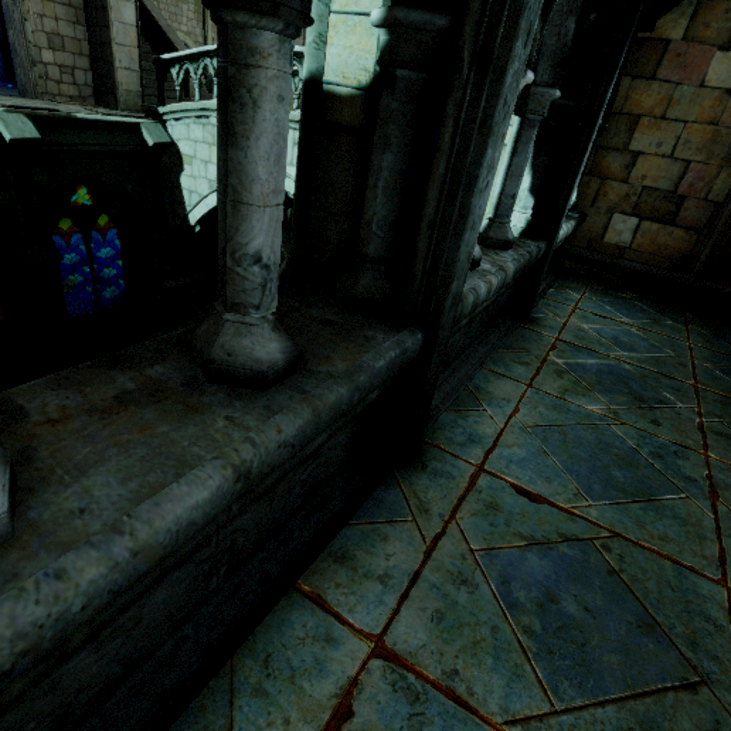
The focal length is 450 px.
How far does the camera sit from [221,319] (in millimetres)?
1573

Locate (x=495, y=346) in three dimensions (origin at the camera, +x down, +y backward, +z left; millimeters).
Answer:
(-192, -4530, -1287)

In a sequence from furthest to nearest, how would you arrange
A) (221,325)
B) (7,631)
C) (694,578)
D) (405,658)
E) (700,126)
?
(700,126) → (694,578) → (405,658) → (221,325) → (7,631)

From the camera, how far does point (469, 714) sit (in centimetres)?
168

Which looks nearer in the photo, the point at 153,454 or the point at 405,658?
the point at 153,454

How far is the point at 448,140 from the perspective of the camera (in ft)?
6.23

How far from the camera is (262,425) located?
1.43m

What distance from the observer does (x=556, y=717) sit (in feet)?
5.65

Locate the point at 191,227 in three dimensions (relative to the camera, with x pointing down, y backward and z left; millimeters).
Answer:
(-3909, -12760, 4913)

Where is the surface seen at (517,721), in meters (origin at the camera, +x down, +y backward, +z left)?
(1.32, -1.69, -0.56)

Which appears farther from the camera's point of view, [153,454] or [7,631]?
[153,454]

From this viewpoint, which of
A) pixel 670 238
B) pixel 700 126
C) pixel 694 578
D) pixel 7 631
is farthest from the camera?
pixel 670 238

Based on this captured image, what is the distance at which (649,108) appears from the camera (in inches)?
263

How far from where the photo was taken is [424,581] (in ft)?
7.01

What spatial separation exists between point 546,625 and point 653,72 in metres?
7.72

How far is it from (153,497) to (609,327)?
19.1 feet

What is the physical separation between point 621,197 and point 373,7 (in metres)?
6.76

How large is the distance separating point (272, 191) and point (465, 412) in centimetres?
249

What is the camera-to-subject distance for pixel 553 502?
2.75 metres

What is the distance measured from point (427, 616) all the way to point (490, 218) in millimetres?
3302

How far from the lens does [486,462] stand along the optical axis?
2.98 metres

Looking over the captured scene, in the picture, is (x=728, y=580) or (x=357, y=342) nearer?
(x=357, y=342)

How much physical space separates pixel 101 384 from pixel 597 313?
20.0 ft
